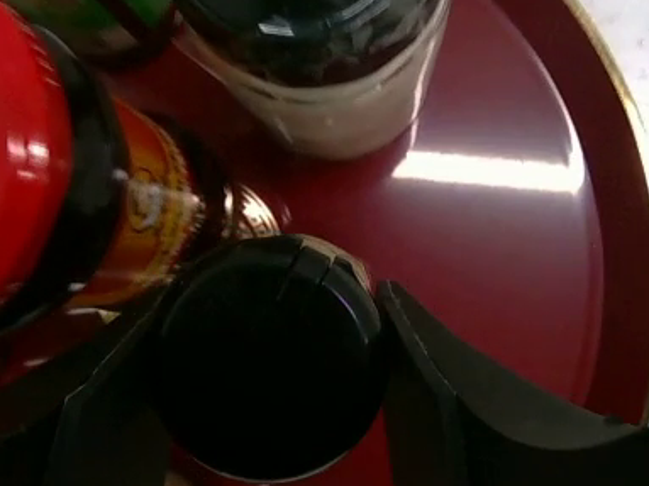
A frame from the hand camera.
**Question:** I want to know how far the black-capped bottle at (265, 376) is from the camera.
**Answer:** About 10.9 cm from the camera.

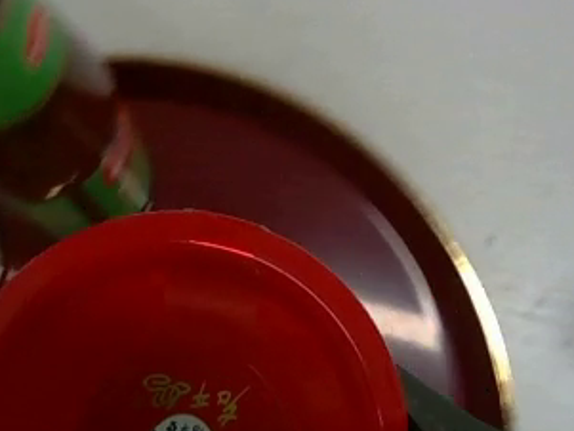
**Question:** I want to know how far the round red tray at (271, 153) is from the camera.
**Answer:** About 31.7 cm from the camera.

